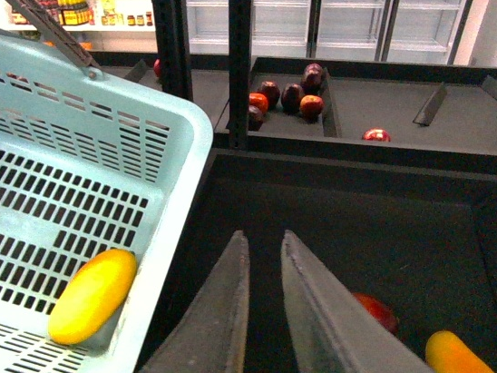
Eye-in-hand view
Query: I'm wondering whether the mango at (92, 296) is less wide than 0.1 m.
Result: yes
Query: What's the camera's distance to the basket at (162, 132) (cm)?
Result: 37.0 cm
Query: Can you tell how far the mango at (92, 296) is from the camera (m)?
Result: 0.378 m
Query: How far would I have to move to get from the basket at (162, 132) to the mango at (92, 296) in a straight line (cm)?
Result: 18.7 cm
